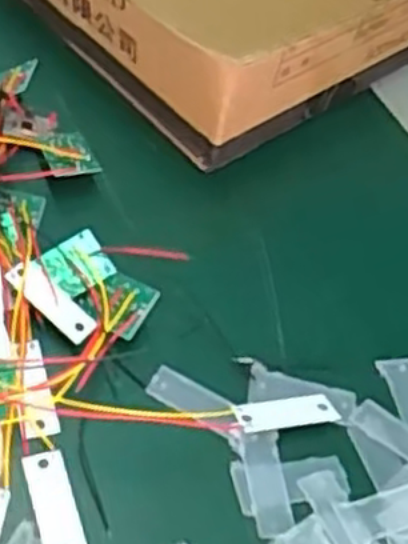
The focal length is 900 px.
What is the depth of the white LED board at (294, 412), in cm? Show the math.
Opposite edges: (236, 421), (335, 407)
Actual size ≈ 4.4 cm
Size in the image = √((335 − 236)² + (421 − 407)²) = 100 px
Distance from the camera = focal length × actual size / size in the image = 900 × 4.4 / 100 = 39.6 cm
